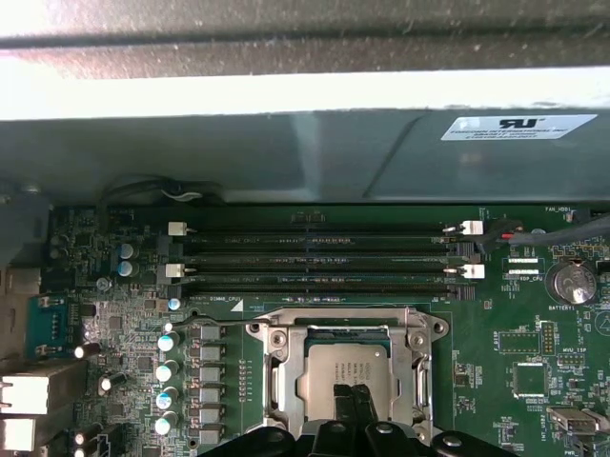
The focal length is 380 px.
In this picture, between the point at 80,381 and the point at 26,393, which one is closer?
the point at 26,393

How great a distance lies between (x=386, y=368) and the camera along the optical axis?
0.604 feet

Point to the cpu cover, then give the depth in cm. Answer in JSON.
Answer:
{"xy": [280, 382], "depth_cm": 18.6}

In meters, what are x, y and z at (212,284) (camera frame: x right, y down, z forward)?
(-0.049, 0.027, 0.197)

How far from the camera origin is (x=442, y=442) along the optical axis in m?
0.104

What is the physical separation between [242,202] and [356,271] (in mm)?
70

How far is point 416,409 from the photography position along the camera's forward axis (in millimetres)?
185

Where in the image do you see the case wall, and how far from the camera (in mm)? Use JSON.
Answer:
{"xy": [286, 153], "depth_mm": 127}

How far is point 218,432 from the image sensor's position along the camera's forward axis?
0.615 ft

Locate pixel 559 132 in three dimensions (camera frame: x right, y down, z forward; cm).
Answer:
(6.3, -2.5, 9.3)

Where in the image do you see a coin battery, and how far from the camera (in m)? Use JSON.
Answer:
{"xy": [576, 284], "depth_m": 0.185}

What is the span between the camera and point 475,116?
8.4cm

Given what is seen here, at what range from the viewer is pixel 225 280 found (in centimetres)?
19.7

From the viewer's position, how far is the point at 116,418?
19.7 cm

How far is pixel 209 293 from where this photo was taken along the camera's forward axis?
0.198 meters

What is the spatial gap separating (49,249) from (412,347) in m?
0.195

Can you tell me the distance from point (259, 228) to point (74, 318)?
0.111m

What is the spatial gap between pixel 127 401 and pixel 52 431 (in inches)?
1.34
